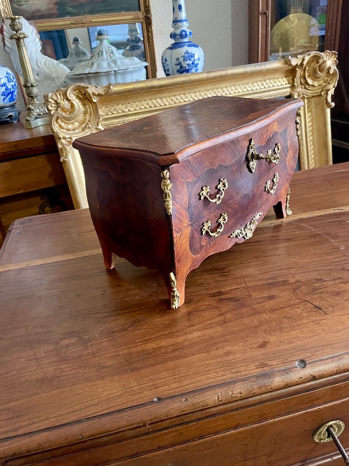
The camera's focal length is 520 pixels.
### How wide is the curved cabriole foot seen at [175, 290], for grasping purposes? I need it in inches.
1.0

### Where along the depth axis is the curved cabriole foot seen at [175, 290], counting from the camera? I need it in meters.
0.814

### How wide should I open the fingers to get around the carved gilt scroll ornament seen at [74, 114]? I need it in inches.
5.3

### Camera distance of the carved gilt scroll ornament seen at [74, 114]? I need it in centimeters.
117.2

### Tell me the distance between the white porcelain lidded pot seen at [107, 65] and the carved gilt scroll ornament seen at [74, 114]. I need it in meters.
0.191

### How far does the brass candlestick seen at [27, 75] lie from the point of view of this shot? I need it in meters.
1.259

